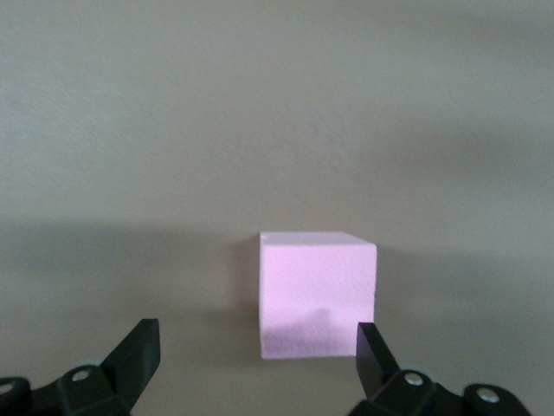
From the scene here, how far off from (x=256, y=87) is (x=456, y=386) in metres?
0.26

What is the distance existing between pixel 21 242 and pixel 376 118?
0.25 metres

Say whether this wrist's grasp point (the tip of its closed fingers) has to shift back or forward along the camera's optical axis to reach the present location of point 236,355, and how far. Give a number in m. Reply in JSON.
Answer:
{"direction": "forward", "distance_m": 0.068}

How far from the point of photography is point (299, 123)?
228 mm

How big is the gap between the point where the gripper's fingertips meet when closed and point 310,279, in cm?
3.8

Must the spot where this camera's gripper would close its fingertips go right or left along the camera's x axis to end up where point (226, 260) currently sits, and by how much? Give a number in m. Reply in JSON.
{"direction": "left", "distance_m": 0.026}

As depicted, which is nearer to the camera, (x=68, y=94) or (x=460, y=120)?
(x=68, y=94)

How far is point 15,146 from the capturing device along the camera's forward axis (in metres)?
0.21

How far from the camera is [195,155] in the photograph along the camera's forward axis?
0.22m

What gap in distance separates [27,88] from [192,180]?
0.12 meters

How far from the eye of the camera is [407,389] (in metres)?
0.10

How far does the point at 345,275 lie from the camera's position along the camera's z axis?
17.1 cm

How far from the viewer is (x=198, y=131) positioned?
220 mm

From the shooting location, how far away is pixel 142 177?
0.717 feet

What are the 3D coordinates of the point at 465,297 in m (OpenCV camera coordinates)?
(0.139, 0.064, 0.249)

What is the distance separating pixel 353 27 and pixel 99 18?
165 millimetres

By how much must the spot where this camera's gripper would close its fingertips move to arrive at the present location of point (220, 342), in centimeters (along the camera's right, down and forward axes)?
(-3.1, 2.8, 6.6)

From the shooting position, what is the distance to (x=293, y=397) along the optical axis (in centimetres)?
23.9

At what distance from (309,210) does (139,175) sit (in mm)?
115

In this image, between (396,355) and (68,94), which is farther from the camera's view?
(396,355)

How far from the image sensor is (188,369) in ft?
0.75

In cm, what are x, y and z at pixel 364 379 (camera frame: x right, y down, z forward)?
(3.4, 6.8, 13.5)

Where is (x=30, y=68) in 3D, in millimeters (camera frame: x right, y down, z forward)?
(-155, -89, 207)

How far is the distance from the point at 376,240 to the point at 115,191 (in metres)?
0.18
